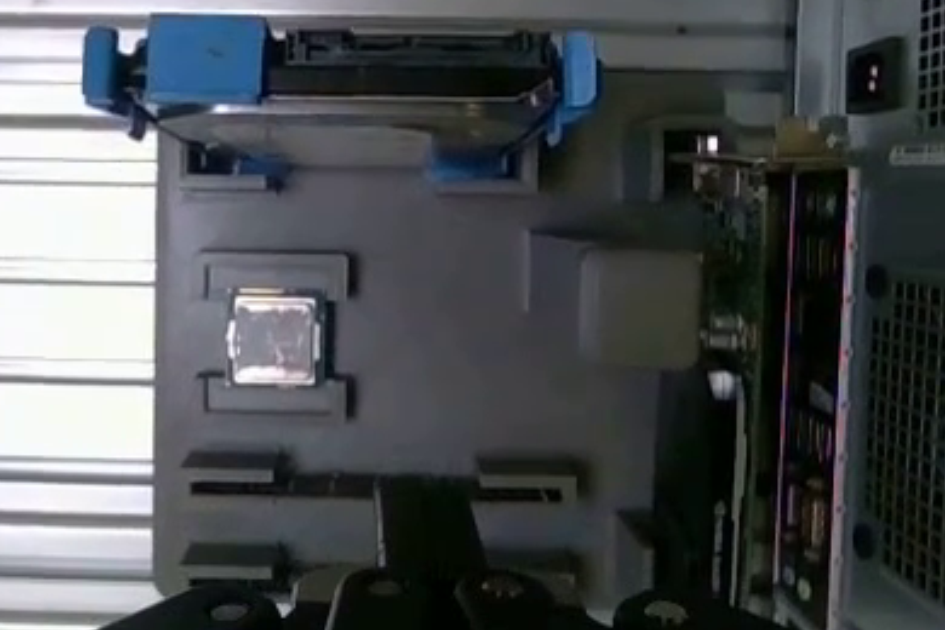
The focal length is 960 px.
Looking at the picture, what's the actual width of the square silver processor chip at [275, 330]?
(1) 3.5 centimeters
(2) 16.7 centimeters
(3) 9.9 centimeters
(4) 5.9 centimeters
1
